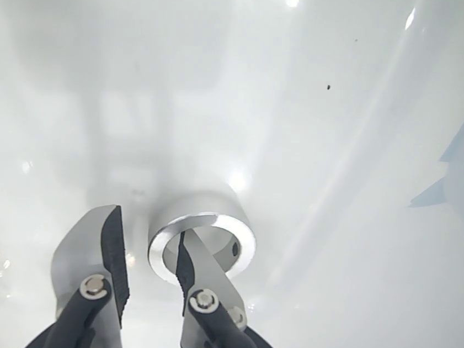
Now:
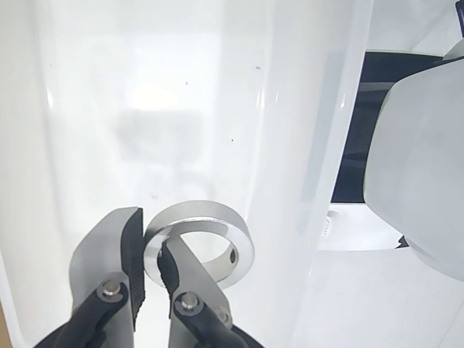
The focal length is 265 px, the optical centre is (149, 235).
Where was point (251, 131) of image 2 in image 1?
[375, 75]
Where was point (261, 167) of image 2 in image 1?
[365, 156]
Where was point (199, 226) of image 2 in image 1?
moved
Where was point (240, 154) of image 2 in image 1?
[335, 125]
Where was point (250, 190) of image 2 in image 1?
[328, 197]
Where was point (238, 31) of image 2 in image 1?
out of view
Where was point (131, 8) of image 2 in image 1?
out of view
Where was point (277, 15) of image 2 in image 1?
out of view
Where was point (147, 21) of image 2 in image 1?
out of view
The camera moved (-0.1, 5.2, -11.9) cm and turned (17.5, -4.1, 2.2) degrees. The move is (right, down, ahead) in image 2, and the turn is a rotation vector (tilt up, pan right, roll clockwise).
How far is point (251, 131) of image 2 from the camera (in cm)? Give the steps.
Match in image 1: (375, 75)
Lens distortion: too large to triangulate
Depth ≈ 20.9 cm
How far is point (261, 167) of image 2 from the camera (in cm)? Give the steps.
Match in image 1: (365, 156)
Lens distortion: too large to triangulate
Depth ≈ 22.0 cm
